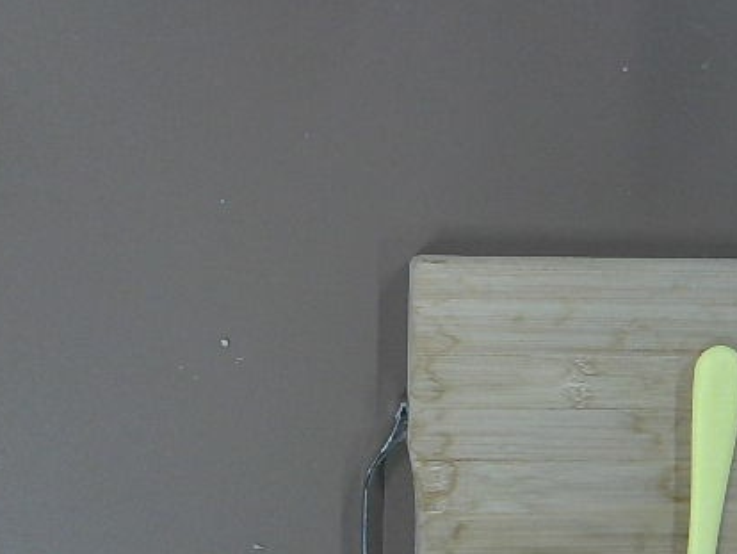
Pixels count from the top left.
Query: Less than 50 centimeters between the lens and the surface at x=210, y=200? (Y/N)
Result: Y
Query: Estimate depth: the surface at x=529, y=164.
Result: About 35.5 centimeters
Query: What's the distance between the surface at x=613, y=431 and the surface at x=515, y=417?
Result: About 4.2 centimeters
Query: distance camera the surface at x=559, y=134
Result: About 35.4 centimeters
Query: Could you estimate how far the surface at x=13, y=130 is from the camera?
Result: About 34.5 centimeters
